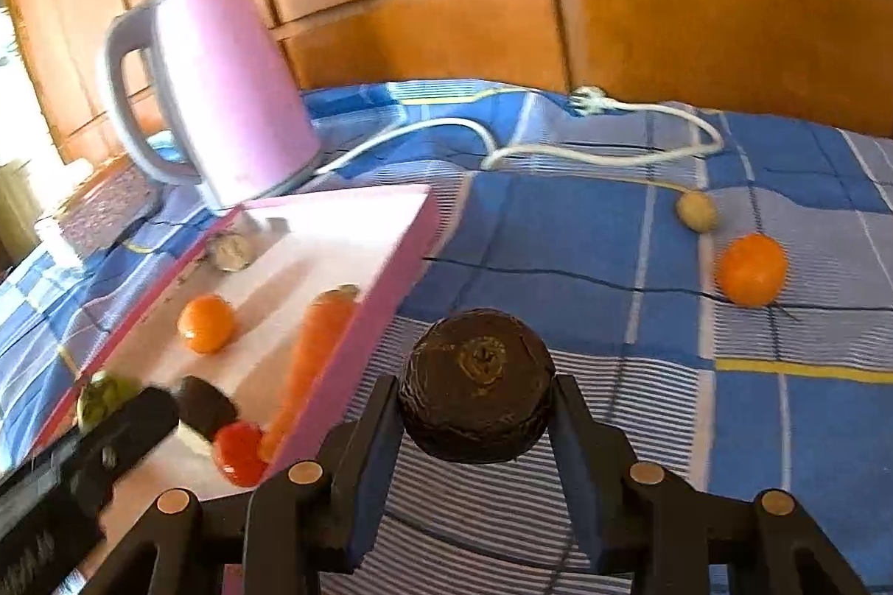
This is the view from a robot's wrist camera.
Question: A cursor meant for the small pale round fruit at (695,210) was placed on the dark brown wrinkled round fruit at (476,384) by mistake. Which direction, as seen in this photo, corrects it: left or right?
Answer: right

Question: Suppose the dark brown wrinkled round fruit at (476,384) is centered in the frame; which way should the camera turn to center the small pale round fruit at (695,210) instead, left or right?
Answer: right

